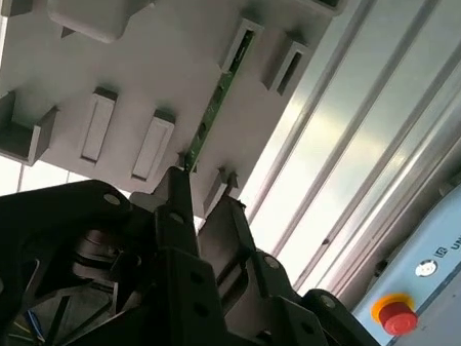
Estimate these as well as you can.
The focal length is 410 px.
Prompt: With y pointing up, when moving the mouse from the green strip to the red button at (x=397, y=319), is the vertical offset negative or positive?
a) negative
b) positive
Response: a

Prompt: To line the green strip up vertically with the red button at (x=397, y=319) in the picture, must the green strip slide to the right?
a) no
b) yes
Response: b

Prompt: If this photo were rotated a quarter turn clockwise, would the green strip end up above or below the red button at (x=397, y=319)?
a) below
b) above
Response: b

